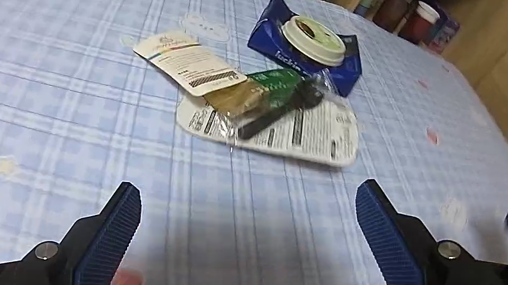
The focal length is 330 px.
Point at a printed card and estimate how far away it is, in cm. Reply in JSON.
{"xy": [190, 62], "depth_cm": 32.2}
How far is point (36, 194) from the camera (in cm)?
18.7
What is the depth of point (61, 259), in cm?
6.1
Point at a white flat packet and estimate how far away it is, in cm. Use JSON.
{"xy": [291, 134], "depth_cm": 29.2}
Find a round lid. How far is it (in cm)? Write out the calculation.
Location: (307, 46)
Opposite edges: (286, 21), (343, 59)
Apparent size = sqrt((343 - 286)^2 + (59 - 21)^2) = 69 px
True size: about 8.8 cm
Depth = focal length * true size / apparent size = 330 * 8.8 / 69 = 42.1 cm
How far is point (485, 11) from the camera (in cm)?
72.1
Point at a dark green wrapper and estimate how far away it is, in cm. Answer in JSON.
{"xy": [265, 99], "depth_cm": 30.7}
